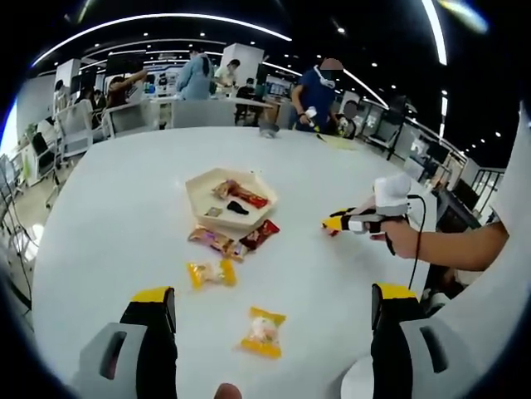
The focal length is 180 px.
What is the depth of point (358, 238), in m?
0.41
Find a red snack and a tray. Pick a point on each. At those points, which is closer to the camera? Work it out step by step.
Red snack: at (255, 238), depth ≈ 32.1 cm
Tray: at (200, 187), depth ≈ 40.5 cm
Comparison: 32.1 < 40.5
Answer: red snack
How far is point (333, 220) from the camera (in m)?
0.36
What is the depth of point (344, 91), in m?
4.57
